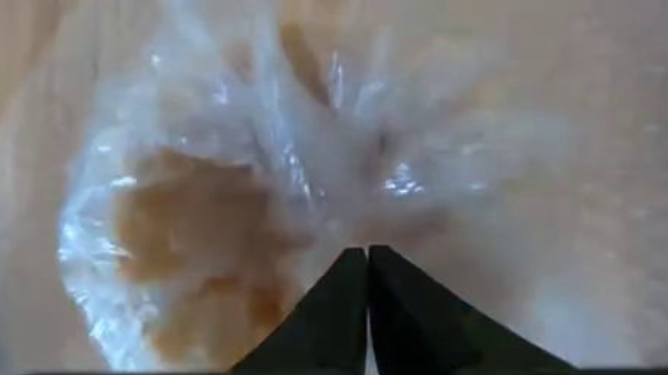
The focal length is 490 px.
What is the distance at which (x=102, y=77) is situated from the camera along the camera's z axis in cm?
21.2

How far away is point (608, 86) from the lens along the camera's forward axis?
0.647 feet

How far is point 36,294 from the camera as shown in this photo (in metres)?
0.217

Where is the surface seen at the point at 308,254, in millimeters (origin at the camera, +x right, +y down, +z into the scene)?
(-10, 27, 199)

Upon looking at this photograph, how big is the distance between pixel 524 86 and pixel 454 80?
0.029m

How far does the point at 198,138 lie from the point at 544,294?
156mm

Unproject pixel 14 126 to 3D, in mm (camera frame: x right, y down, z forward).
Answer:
(-145, -28, 218)

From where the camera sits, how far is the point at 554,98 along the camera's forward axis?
0.653 feet

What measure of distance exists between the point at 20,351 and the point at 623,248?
26.5 cm

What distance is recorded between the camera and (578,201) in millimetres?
199

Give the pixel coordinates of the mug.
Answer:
[173,254]

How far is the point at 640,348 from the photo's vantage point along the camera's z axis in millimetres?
200

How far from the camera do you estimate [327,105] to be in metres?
0.201

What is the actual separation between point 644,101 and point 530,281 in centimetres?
8.6

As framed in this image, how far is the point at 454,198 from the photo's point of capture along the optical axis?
0.203 meters
